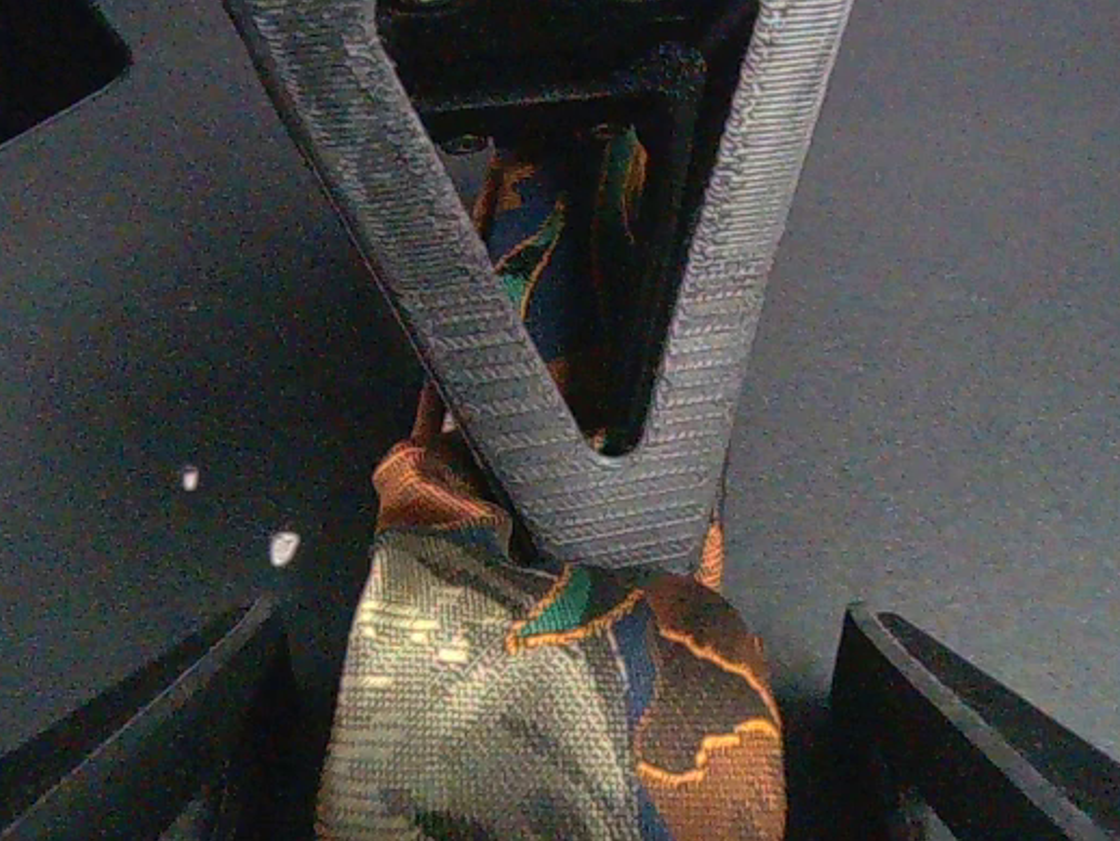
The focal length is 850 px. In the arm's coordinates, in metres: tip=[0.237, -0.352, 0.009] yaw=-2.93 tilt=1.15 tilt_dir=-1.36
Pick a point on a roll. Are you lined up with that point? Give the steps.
Roll: at (556, 708)
Going straight down, the gripper lands at: (562, 680)
Error right in the image ~ -0.001 m
Error up in the image ~ -0.014 m
Image right, in the arm's axes = (cos(yaw), sin(yaw)) = (cos(-2.93), sin(-2.93)) = (-0.978, -0.210)
Image up, in the arm's axes = (-sin(yaw), cos(yaw)) = (0.210, -0.978)
Move = error right * image right + error up * image up = -0.001 * (-0.978, -0.210) + (-0.014) * (0.210, -0.978) = (-0.002, 0.014) m
Goal = tip + move = (0.237, -0.352) + (-0.002, 0.014) = (0.235, -0.338) m
Length of the move = sqrt((-0.002)**2 + 0.014**2) = 0.014 m
Lined up (within 0.02 m)? 0.014 < 0.02, so yes
